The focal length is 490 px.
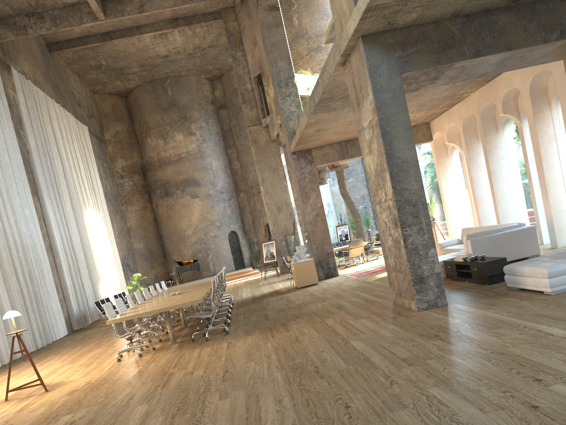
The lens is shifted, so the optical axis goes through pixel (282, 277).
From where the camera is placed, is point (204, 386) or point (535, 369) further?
point (204, 386)

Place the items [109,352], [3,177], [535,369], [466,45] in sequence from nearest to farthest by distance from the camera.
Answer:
1. [535,369]
2. [466,45]
3. [109,352]
4. [3,177]

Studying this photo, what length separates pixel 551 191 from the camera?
9886mm

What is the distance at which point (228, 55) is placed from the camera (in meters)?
25.7

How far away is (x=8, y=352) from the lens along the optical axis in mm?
11162

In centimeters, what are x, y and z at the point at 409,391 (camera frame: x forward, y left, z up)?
(389, -101, -90)

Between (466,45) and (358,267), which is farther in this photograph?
(358,267)

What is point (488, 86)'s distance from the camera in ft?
36.3

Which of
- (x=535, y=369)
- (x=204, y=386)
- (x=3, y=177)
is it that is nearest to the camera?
(x=535, y=369)

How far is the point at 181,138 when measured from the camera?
2697cm

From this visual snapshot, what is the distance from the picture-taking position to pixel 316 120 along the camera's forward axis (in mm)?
10918

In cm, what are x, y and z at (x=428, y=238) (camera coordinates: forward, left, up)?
(681, -203, 56)

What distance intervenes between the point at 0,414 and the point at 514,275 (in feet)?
23.5

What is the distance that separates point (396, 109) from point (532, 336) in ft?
11.9

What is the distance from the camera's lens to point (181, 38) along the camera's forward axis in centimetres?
2252

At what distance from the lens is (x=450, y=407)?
11.2 ft

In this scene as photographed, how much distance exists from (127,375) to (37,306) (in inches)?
303

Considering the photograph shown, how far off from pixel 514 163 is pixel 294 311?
28.4 m

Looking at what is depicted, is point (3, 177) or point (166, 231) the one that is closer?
point (3, 177)

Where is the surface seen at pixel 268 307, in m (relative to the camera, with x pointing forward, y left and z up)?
(10.95, 0.32, -0.67)

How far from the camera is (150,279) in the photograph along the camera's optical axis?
91.1ft

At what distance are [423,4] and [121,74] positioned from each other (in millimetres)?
22601

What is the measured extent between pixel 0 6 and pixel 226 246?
1618 cm
